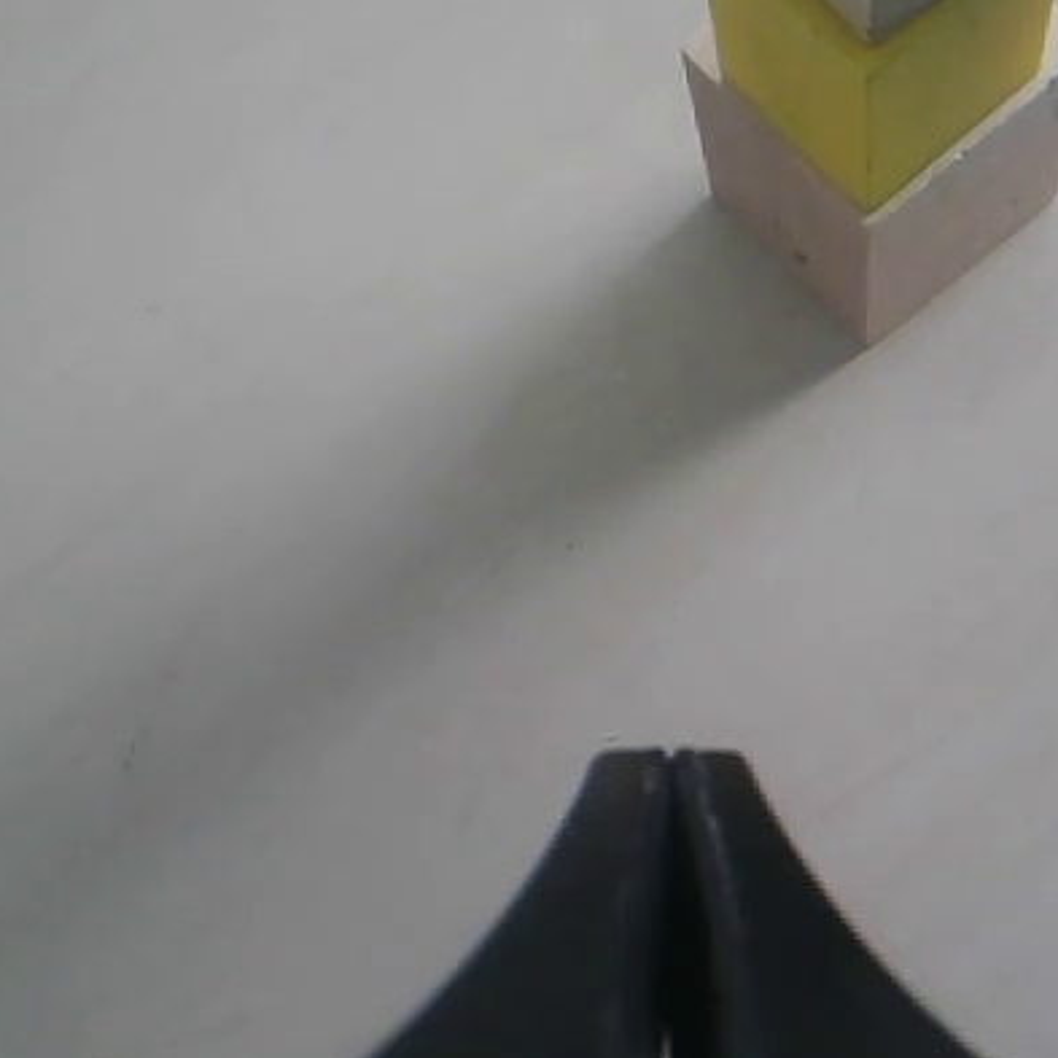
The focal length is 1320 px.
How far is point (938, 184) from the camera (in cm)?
35.1
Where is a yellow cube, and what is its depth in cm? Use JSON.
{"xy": [868, 111], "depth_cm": 30.2}
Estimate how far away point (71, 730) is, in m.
0.415
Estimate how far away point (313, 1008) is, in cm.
38.0
